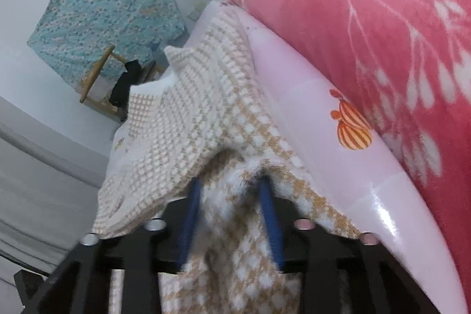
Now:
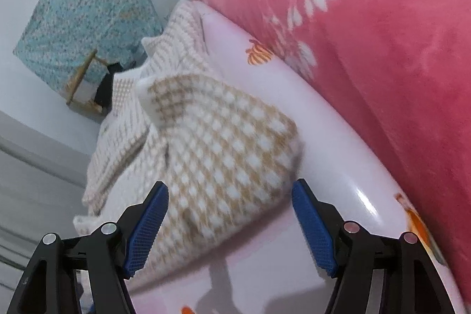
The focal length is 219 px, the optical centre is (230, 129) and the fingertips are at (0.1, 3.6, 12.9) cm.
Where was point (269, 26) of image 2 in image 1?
[367, 80]
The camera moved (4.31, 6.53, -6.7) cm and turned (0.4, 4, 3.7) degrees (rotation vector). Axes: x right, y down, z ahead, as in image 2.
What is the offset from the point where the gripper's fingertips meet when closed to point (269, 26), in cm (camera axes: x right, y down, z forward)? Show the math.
Same point in image 1: (367, 80)
Lens distortion: too large to triangulate
Estimated depth ≈ 19.7 cm
Right of the camera ≈ 3.9 cm
Down from the camera ≈ -10.3 cm
Offset = (right, down, depth) − fingertips = (3.9, -10.3, 19.7) − (0.1, 3.6, 12.9) = (3.8, -13.9, 6.8) cm
If I closed now, would that point be between the fingertips? no
